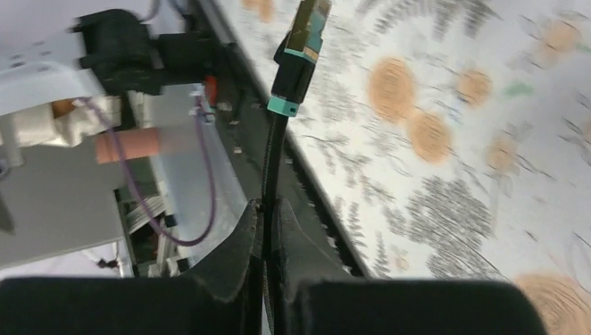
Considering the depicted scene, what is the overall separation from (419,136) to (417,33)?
60 mm

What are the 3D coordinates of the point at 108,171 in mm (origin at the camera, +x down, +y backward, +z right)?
(22, -2284, -1142)

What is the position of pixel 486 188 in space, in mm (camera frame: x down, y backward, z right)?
(11, -207, 99)

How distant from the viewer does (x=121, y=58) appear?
0.40m

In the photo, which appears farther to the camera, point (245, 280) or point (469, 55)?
point (469, 55)

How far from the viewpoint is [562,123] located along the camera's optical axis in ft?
0.56

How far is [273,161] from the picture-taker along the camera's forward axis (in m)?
0.14

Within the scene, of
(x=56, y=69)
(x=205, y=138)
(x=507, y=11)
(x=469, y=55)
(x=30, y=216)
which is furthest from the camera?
(x=30, y=216)

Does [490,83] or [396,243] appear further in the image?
[396,243]

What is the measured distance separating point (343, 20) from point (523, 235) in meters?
0.18

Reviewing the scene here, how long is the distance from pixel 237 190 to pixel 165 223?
0.41m

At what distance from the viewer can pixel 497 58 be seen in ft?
0.62

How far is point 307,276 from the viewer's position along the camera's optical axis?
0.08 meters

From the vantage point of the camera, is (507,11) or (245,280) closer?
(245,280)

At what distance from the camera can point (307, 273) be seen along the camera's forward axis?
0.08 meters

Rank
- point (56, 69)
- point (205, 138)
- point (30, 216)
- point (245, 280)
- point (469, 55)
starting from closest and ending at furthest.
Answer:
1. point (245, 280)
2. point (469, 55)
3. point (56, 69)
4. point (205, 138)
5. point (30, 216)

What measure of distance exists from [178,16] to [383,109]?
43.9cm

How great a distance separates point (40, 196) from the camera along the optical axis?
6.739 ft

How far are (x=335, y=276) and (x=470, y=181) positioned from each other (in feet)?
0.54

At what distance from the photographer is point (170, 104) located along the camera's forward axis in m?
0.73

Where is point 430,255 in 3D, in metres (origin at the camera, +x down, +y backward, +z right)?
(0.054, -0.246, 0.084)

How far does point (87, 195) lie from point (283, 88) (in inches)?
93.93

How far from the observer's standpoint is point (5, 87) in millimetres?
374
